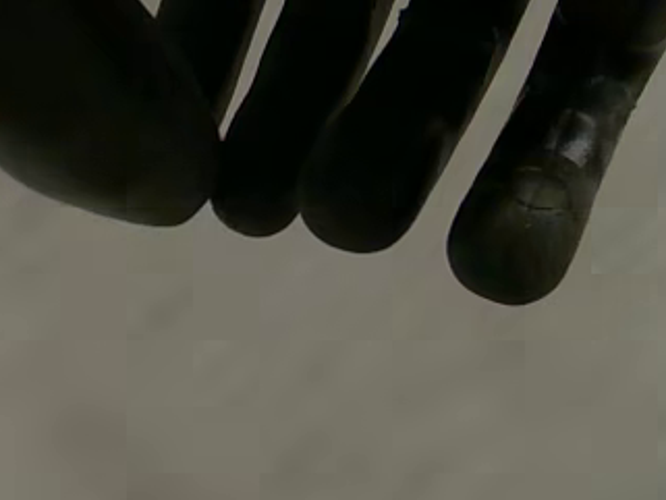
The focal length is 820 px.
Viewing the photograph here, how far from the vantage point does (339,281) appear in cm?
54.6

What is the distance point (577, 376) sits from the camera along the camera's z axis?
0.548 m

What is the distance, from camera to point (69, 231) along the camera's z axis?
54.2 cm

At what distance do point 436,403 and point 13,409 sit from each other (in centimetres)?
28.4

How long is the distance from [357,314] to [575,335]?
142 millimetres

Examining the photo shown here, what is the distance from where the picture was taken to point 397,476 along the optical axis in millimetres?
538

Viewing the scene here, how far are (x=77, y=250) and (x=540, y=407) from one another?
12.78 inches

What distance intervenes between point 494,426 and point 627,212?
164 millimetres

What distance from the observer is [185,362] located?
53.9 cm

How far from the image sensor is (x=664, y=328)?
1.811 feet

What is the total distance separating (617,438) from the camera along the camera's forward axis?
546 mm

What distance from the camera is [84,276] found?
0.540 meters

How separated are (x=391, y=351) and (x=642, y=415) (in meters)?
0.168

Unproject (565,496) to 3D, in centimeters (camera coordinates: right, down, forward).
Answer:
(15.1, 16.2, 54.2)

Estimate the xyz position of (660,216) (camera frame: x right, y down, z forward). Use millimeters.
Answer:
(212, -21, 557)

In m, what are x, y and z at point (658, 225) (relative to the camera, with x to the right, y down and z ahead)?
(0.211, -0.015, 0.557)

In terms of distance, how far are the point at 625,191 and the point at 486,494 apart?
218 millimetres

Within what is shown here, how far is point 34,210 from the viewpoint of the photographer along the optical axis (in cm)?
54.2
